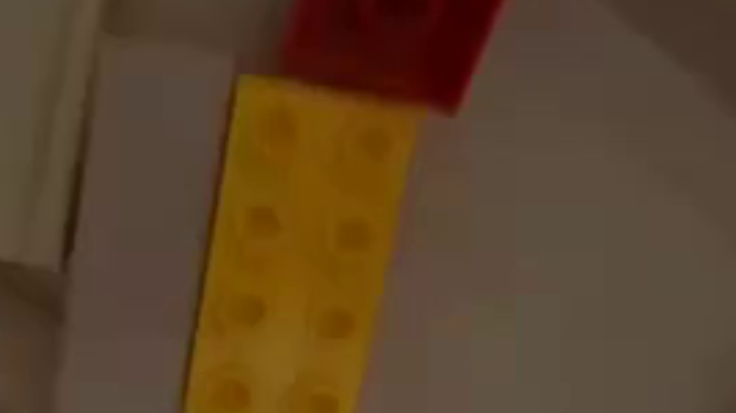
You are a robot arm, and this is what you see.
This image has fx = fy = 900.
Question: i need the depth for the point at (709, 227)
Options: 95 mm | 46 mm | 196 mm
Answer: 196 mm

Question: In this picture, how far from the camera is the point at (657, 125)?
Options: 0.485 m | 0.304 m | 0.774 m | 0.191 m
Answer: 0.191 m

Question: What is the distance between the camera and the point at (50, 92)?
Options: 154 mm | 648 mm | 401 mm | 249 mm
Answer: 154 mm

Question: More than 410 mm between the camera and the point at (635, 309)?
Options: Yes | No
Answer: No

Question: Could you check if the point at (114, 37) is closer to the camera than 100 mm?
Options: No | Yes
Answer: No

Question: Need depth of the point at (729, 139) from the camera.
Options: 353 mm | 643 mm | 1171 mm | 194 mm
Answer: 194 mm

